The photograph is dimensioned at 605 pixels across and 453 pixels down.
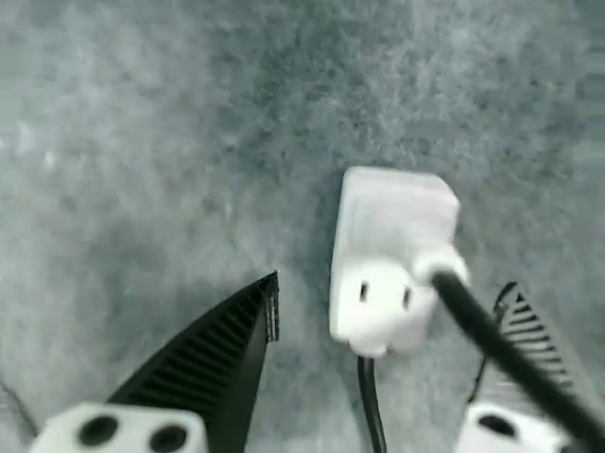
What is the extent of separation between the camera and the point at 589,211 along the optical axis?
0.123m

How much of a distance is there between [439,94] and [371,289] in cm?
5.6

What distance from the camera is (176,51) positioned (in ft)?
0.392

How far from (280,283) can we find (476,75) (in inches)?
3.35

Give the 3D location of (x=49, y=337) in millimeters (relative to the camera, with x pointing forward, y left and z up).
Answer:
(159, 93, -41)

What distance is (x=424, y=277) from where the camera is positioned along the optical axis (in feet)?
0.289

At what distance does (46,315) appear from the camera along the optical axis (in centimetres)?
15.5

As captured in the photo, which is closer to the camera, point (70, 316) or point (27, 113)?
point (27, 113)

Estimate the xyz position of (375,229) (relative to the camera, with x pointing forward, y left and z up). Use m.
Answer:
(0.114, -0.020, -0.001)

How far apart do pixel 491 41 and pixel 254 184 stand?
7.5cm

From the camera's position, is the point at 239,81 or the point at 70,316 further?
the point at 70,316

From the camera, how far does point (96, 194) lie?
0.136m

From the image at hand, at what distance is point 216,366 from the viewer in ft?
0.306

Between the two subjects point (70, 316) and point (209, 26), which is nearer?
point (209, 26)

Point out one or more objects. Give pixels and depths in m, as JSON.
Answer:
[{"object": "outlet socket", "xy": [397, 227], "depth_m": 0.112}]

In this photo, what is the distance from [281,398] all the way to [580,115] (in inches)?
5.26

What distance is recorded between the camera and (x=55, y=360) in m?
0.162

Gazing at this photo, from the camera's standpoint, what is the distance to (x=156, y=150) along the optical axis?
13.0 centimetres
